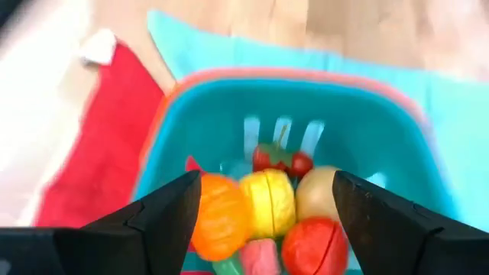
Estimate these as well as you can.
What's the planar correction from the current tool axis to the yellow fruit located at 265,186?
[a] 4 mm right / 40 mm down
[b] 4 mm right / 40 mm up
[a]
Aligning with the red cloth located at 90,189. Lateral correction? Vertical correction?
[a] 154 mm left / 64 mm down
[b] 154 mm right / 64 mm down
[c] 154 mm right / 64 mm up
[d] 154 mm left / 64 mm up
[a]
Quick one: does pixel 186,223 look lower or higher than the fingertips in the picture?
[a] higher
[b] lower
[b]
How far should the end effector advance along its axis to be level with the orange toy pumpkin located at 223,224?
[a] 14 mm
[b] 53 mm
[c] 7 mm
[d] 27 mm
[d]
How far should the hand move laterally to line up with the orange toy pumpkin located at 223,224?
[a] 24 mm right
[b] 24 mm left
[b]
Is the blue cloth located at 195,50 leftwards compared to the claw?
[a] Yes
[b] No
[a]
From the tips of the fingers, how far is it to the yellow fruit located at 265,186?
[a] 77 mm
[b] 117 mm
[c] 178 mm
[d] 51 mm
[a]
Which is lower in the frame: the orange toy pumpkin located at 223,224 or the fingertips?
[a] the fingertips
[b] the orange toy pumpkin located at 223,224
[b]
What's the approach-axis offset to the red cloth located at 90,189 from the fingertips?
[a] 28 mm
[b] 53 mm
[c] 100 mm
[c]
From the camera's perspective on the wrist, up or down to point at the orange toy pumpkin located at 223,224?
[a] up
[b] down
[b]
